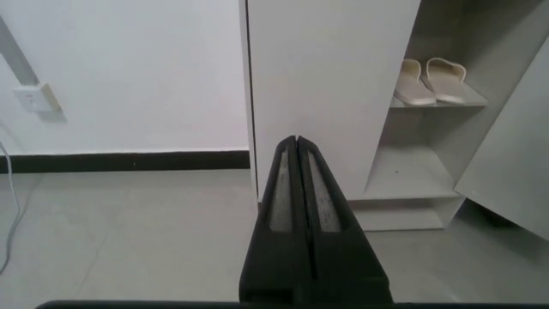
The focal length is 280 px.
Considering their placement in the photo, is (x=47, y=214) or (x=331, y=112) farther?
(x=47, y=214)

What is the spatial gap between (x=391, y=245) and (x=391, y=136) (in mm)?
292

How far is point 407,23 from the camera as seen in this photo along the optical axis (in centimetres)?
39.5

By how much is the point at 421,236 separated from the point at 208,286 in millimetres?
550

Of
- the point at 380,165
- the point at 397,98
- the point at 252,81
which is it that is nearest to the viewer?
the point at 252,81

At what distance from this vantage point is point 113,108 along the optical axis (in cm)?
74.2

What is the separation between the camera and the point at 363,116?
48.8 cm

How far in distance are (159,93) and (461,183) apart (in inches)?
29.60

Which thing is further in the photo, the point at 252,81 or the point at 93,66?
the point at 93,66

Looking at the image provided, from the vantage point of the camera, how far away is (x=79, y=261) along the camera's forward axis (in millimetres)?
660

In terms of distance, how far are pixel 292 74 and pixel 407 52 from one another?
39.9 cm

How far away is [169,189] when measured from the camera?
811mm

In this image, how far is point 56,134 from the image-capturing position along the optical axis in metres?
0.783

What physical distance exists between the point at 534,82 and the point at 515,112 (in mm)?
54

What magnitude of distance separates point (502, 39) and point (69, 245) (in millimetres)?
1044

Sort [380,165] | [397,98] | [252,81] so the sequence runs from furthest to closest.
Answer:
[380,165] > [397,98] > [252,81]

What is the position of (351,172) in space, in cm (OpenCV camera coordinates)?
(16.2, 3.1, 57.7)

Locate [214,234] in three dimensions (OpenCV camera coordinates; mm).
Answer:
(-148, 196, 711)

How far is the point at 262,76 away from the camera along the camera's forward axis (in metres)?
0.429

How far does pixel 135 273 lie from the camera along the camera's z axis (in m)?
0.639

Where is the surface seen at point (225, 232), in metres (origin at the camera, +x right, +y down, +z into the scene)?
(-0.123, 0.191, 0.717)

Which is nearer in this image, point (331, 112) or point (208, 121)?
point (331, 112)

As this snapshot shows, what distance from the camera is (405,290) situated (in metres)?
0.621
